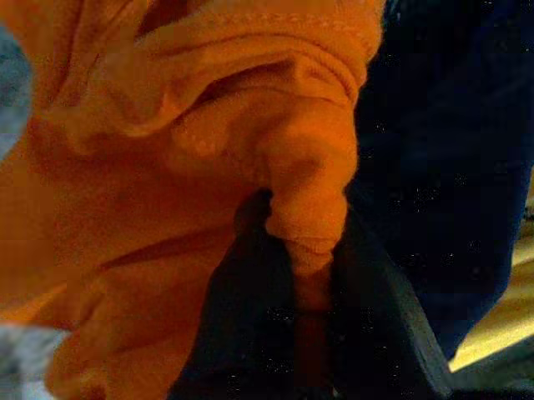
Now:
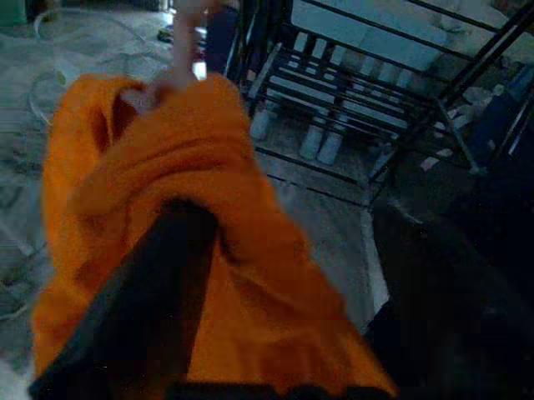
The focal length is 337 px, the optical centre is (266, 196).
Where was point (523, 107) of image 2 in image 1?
out of view
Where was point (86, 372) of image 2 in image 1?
on the gripper
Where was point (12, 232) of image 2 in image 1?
out of view
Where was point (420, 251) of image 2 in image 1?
on the gripper
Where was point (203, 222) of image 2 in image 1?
on the gripper
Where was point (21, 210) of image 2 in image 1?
out of view
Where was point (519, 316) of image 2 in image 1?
on the gripper
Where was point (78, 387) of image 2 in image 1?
on the gripper
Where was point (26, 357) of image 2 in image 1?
out of view
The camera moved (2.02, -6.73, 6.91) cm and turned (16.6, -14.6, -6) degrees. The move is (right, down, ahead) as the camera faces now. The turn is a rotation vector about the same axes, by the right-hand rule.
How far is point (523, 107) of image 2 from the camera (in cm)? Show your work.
Match in image 1: out of view, so can't triangulate
Depth ≈ 63.2 cm
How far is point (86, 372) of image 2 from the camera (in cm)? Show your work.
Match in image 1: it moves with the camera, so can't triangulate
Depth ≈ 5.5 cm
